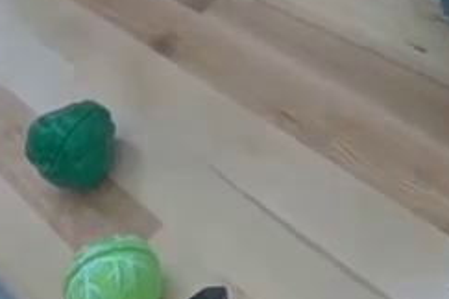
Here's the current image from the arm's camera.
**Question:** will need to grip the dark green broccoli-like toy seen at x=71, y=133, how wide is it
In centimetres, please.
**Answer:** 4.9 centimetres.

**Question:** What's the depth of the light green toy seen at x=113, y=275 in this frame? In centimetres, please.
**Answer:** 28.5 centimetres.

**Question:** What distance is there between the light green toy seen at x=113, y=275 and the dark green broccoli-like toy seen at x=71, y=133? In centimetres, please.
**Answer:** 10.5 centimetres.

